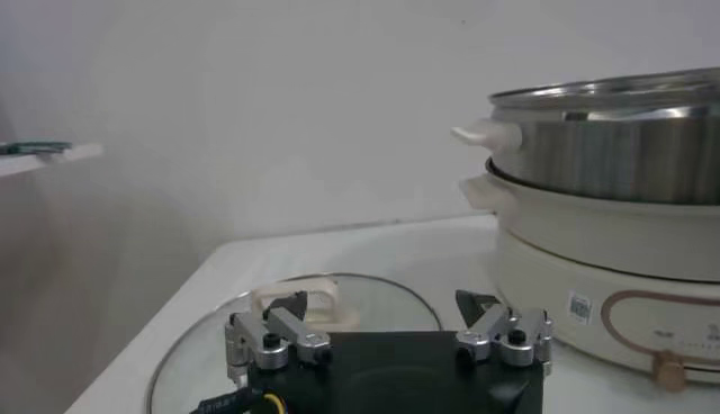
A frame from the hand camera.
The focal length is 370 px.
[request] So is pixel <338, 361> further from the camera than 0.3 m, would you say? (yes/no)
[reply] No.
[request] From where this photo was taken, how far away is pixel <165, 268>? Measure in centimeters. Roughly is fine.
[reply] 71
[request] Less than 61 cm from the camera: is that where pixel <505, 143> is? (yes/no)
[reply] Yes.
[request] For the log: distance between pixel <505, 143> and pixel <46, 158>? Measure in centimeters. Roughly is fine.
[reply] 52
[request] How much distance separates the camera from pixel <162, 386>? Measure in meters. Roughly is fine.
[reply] 0.34
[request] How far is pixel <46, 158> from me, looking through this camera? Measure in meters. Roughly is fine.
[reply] 0.44
